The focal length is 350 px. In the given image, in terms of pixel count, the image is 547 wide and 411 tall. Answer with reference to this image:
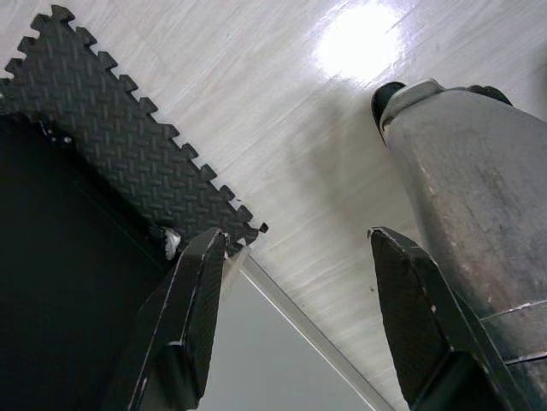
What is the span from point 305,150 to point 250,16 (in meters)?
0.228

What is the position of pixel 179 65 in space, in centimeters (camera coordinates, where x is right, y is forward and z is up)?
(-16.3, 58.6, 23.4)

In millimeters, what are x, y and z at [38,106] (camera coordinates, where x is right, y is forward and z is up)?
(-427, 620, 175)

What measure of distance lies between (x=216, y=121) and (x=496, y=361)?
23.37 inches

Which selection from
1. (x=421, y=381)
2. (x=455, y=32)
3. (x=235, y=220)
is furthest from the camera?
(x=235, y=220)

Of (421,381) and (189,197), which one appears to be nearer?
(421,381)

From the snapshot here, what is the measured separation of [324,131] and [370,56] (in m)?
0.135

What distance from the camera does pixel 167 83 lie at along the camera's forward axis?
0.598 meters

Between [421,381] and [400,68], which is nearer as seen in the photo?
[421,381]

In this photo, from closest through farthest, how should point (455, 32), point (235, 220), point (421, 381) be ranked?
point (421, 381) < point (455, 32) < point (235, 220)

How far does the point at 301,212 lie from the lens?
65.0 centimetres

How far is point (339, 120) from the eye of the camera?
58.3 centimetres

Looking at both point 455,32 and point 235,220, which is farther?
point 235,220

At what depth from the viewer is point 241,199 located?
25.90 inches

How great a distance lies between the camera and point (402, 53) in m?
0.531

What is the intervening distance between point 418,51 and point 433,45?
2.2cm

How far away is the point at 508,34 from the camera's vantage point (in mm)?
500

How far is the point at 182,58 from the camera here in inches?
22.90

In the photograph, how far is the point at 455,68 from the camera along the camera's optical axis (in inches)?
20.76

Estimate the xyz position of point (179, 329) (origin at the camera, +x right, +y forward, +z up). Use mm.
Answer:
(-19, 67, -24)

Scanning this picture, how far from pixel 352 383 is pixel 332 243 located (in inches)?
11.75

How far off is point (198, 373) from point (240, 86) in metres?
0.565

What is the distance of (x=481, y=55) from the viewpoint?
0.515 metres
